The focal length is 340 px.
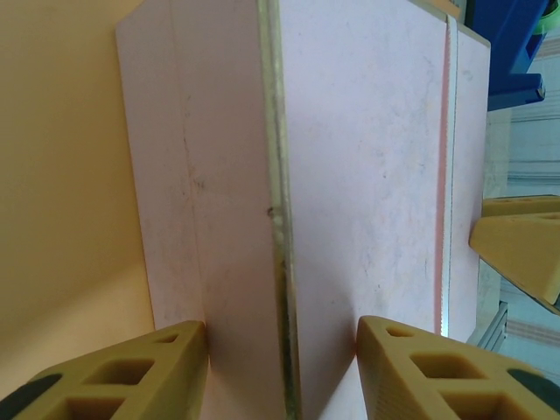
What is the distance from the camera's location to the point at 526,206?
183 mm

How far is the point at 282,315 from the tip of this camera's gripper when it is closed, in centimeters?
2.7

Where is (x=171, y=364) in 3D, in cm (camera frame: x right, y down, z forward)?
(-2.1, 3.1, 6.8)

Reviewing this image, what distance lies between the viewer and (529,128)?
0.60 m

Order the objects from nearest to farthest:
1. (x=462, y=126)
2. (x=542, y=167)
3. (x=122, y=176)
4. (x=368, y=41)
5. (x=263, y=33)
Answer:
(x=263, y=33)
(x=368, y=41)
(x=122, y=176)
(x=462, y=126)
(x=542, y=167)

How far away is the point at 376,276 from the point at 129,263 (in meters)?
0.08

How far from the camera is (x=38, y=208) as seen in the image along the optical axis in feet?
0.31

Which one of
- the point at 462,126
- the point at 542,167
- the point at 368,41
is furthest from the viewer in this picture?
the point at 542,167

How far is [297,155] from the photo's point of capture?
69mm

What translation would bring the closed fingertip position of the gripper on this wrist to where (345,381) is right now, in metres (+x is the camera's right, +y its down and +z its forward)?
(0.017, 0.011, -0.005)

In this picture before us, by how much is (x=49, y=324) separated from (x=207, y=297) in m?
0.05

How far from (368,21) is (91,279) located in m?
0.11

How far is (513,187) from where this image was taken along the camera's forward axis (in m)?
0.64

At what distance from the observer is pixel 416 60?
0.10m

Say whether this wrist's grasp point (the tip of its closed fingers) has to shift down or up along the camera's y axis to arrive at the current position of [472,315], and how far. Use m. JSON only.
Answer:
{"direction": "down", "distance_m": 0.021}

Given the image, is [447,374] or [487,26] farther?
[487,26]

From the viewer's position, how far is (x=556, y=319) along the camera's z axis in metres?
0.63

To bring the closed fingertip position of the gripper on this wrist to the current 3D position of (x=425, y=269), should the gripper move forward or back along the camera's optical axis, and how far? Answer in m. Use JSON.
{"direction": "forward", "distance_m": 0.031}

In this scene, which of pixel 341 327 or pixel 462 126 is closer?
pixel 341 327

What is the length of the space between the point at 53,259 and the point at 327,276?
80 mm

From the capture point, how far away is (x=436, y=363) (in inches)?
2.82

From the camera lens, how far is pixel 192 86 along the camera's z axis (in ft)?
0.25

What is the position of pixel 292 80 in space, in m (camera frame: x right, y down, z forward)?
(0.003, -0.025, 0.066)

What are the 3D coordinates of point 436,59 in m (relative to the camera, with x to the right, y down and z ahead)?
(0.055, -0.051, 0.115)

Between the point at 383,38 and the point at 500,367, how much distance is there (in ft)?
0.26

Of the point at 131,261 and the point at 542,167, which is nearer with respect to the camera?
the point at 131,261

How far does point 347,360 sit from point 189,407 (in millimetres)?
41
